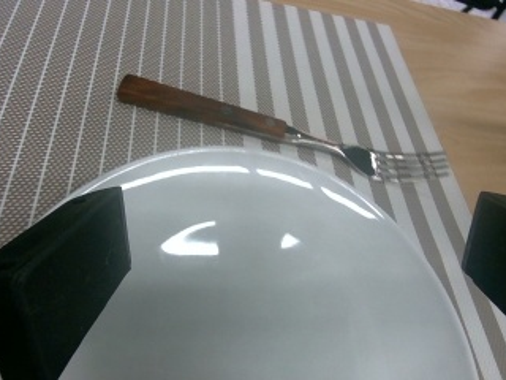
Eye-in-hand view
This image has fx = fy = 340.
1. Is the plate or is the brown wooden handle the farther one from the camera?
The brown wooden handle
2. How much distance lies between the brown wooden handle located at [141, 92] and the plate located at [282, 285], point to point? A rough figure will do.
13cm
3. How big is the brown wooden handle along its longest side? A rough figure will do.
10cm
